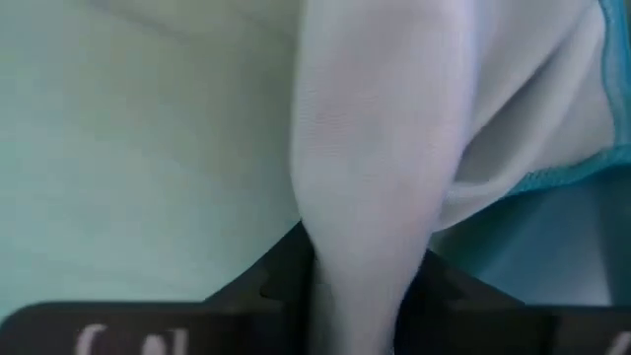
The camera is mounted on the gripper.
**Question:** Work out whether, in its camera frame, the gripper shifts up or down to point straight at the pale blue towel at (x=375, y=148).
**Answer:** Up, in the camera frame.

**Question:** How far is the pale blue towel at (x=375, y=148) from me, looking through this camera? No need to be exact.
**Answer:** It's about 7 cm away.

